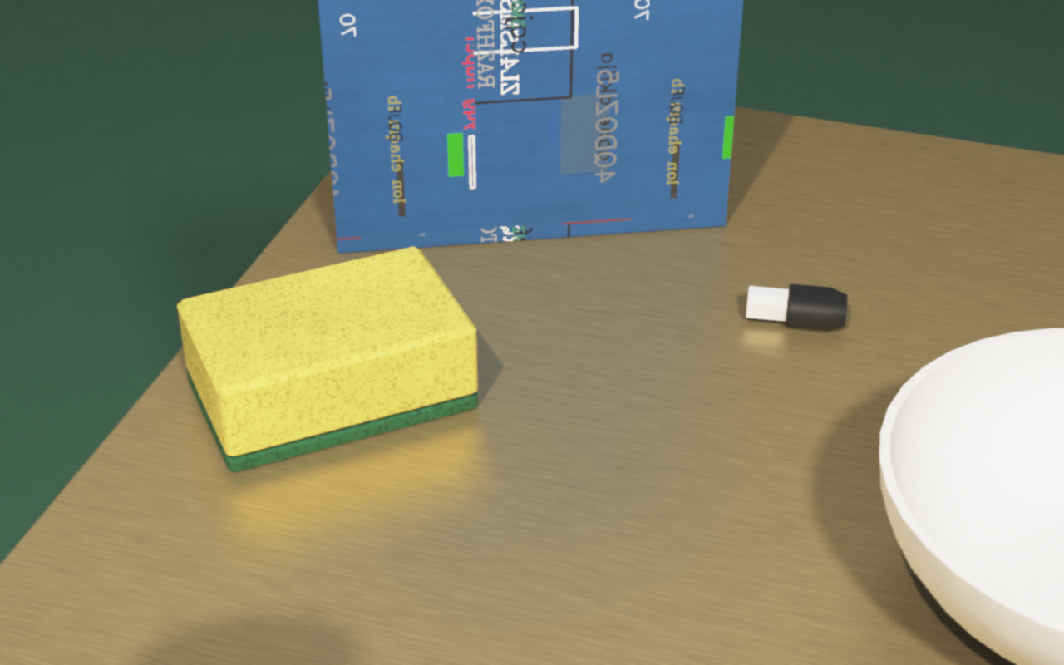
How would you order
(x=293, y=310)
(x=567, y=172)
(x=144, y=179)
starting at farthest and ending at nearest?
(x=144, y=179) → (x=567, y=172) → (x=293, y=310)

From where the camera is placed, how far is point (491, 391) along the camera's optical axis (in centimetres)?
60.1

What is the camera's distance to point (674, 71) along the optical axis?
2.123 ft

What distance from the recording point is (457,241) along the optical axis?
0.679 meters

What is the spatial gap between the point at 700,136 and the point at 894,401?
0.606ft

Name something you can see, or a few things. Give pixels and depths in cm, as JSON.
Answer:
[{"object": "plug", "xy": [800, 306], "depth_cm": 62.6}]

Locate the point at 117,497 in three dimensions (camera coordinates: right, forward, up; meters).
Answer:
(-0.137, 0.555, -0.054)

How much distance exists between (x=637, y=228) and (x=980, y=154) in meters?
0.168

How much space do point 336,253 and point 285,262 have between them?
0.021m

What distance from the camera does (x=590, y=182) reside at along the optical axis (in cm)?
67.1

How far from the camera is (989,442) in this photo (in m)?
0.547

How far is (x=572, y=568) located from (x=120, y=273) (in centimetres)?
139.3

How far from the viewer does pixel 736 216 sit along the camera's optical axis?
699mm

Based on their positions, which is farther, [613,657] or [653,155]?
[653,155]

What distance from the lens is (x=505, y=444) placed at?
577mm

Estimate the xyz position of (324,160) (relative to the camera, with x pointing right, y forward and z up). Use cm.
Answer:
(-25.1, 203.7, 20.9)

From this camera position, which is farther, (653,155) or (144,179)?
(144,179)

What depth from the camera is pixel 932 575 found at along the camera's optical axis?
0.466m
